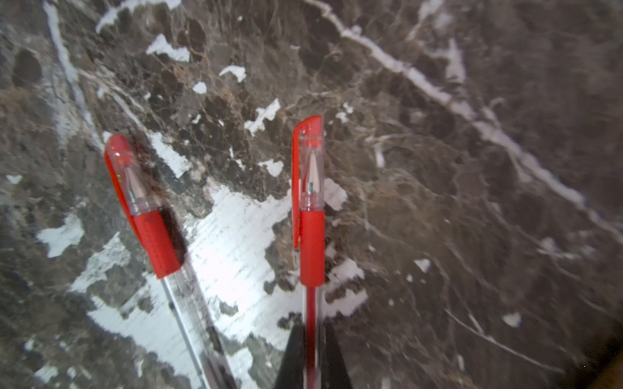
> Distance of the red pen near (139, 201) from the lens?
Approximately 10.2 centimetres.
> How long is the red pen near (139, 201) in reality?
It measures roughly 6.5 centimetres.
